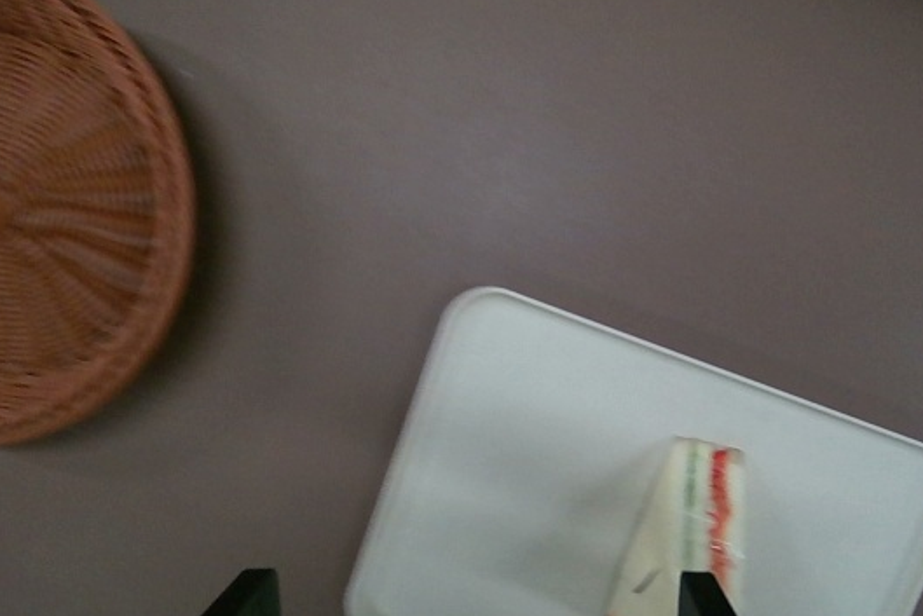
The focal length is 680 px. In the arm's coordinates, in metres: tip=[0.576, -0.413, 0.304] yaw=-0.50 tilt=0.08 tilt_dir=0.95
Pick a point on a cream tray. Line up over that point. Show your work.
Cream tray: at (512, 494)
Going straight down, the gripper lands at: (510, 403)
Gap right in the picture ≈ 0.000 m
Gap up in the picture ≈ -0.065 m
Picture right, in the arm's axes = (cos(yaw), sin(yaw)) = (cos(-0.50), sin(-0.50)) = (0.878, -0.479)
Picture up, in the arm's axes = (-sin(yaw), cos(yaw)) = (0.479, 0.878)
Move = gap right * picture right + gap up * picture up = 0.000 * (0.878, -0.479) + (-0.065) * (0.479, 0.878) = (-0.031, -0.057) m
New position = tip + move = (0.576, -0.413) + (-0.031, -0.057) = (0.545, -0.470) m
Distance to move = sqrt((-0.031)^2 + (-0.057)^2) = 0.065 m
Lined up before the move (within 0.02 m)? 0.065 >= 0.02, so no
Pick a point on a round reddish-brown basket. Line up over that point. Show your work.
Round reddish-brown basket: at (61, 199)
Going straight down, the gripper lands at: (510, 403)
Gap right in the picture ≈ -0.288 m
Gap up in the picture ≈ 0.138 m
Picture right, in the arm's axes = (cos(yaw), sin(yaw)) = (cos(-0.50), sin(-0.50)) = (0.878, -0.479)
Picture up, in the arm's axes = (-sin(yaw), cos(yaw)) = (0.479, 0.878)
Move = gap right * picture right + gap up * picture up = -0.288 * (0.878, -0.479) + 0.138 * (0.479, 0.878) = (-0.187, 0.259) m
New position = tip + move = (0.576, -0.413) + (-0.187, 0.259) = (0.389, -0.154) m
Distance to move = sqrt((-0.187)^2 + 0.259^2) = 0.319 m
Lined up before the move (within 0.02 m)? 0.319 >= 0.02, so no
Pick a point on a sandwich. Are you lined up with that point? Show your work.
Sandwich: at (679, 538)
Going straight down, the gripper lands at: (510, 403)
Gap right in the picture ≈ 0.110 m
Gap up in the picture ≈ -0.085 m
Picture right, in the arm's axes = (cos(yaw), sin(yaw)) = (cos(-0.50), sin(-0.50)) = (0.878, -0.479)
Picture up, in the arm's axes = (-sin(yaw), cos(yaw)) = (0.479, 0.878)
Move = gap right * picture right + gap up * picture up = 0.110 * (0.878, -0.479) + (-0.085) * (0.479, 0.878) = (0.056, -0.127) m
New position = tip + move = (0.576, -0.413) + (0.056, -0.127) = (0.632, -0.540) m
Distance to move = sqrt(0.056^2 + (-0.127)^2) = 0.139 m
Lined up (within 0.02 m)? 0.139 >= 0.02, so no
